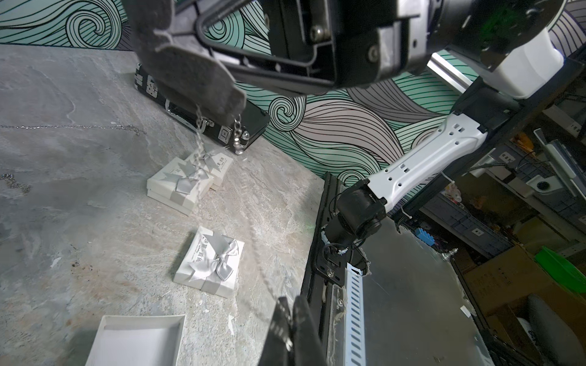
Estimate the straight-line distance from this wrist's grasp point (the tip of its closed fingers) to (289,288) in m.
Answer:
0.27

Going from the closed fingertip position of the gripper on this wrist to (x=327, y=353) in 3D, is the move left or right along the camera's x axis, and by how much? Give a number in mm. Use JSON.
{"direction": "right", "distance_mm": 55}

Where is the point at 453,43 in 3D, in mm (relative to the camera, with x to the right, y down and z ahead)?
(136, -111, 169)

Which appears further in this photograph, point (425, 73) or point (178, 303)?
point (425, 73)

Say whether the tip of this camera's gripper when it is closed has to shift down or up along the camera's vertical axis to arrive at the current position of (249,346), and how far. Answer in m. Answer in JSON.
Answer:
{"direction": "down", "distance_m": 0.137}

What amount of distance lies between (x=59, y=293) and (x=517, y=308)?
7.677 ft

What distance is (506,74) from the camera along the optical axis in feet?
0.82

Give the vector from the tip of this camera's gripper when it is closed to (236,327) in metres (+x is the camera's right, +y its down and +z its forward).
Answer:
(-0.068, 0.119, 0.168)

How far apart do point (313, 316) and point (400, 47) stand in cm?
34.0

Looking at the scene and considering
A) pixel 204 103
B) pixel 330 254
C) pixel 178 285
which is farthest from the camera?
pixel 330 254

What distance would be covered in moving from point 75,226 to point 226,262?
186 mm

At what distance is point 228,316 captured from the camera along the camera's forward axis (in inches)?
10.51

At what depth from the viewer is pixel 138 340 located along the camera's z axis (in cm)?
21.0

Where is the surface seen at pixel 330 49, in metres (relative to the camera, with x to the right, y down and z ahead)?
(0.020, -0.062, 0.099)

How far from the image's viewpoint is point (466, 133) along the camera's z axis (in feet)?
1.12

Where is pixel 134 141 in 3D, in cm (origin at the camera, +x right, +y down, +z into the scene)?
(-29.1, -7.9, 38.5)

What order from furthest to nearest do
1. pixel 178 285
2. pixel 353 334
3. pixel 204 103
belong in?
pixel 353 334, pixel 178 285, pixel 204 103

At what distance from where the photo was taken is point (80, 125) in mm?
350

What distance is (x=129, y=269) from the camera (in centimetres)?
24.9

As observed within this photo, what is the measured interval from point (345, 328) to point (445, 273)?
51.0 centimetres

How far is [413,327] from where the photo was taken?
1.365ft

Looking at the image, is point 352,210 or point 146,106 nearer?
point 352,210

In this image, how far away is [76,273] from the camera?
222 mm

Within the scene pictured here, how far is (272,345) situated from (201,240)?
0.838ft

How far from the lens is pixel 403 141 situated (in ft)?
2.06

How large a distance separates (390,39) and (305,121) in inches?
23.60
